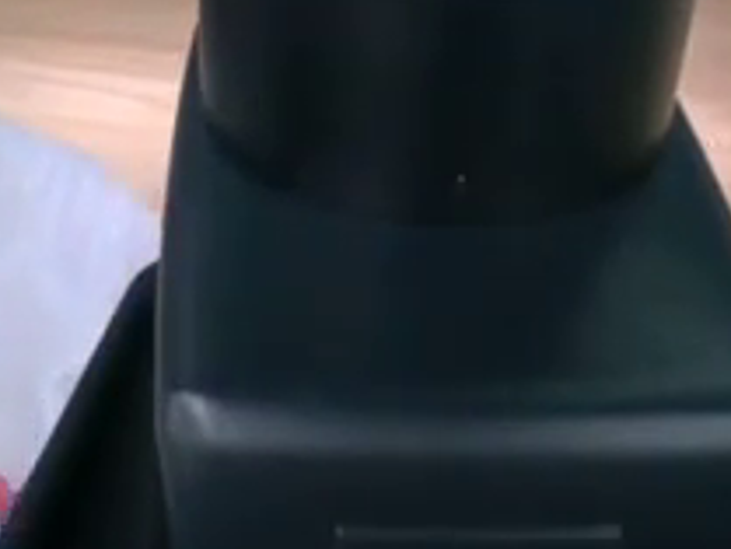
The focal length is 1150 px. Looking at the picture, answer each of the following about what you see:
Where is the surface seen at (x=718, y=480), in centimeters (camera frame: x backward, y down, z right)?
(-6.5, 1.2, 2.0)

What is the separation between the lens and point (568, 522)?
67 millimetres

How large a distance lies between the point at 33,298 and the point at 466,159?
31.3cm

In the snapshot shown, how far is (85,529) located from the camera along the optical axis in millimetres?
88

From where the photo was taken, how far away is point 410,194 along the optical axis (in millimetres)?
71

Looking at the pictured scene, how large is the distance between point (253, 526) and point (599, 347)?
23mm

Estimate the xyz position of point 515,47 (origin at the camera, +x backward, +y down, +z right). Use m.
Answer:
(-0.066, -0.013, 0.008)

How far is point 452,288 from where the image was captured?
2.73 inches

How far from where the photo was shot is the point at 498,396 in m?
0.064

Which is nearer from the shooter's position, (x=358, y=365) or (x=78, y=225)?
(x=358, y=365)

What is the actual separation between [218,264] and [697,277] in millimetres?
30

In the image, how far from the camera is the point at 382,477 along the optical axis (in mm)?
64

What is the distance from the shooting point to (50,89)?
60.6 cm

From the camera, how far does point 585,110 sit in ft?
0.230

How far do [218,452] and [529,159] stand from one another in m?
0.026

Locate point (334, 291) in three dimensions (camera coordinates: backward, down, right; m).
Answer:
(-0.069, 0.001, -0.002)

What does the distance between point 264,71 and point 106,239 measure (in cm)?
35.2

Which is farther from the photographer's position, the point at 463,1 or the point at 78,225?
the point at 78,225

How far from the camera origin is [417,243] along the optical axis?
72 mm
